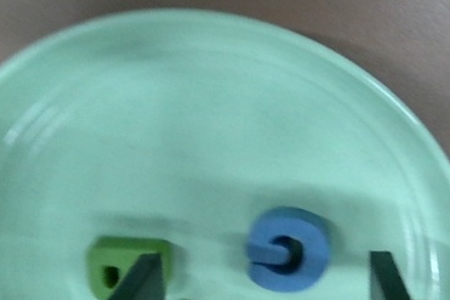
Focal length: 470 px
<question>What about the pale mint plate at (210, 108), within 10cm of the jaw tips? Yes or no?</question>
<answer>yes</answer>
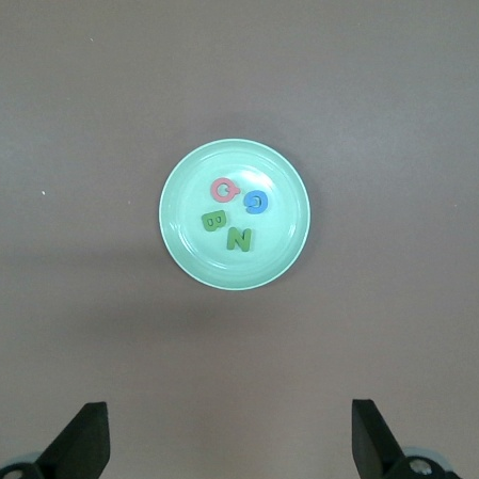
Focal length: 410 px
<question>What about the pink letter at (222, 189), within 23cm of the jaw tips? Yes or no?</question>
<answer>no</answer>
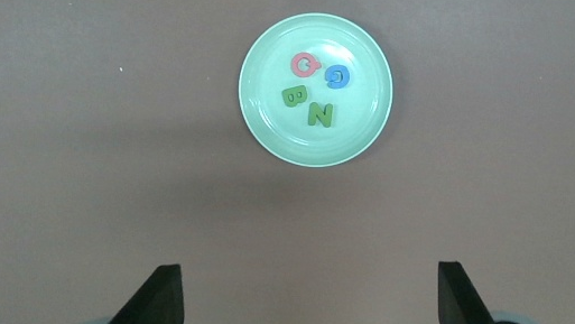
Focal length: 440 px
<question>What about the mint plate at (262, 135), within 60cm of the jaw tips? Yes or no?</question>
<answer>yes</answer>
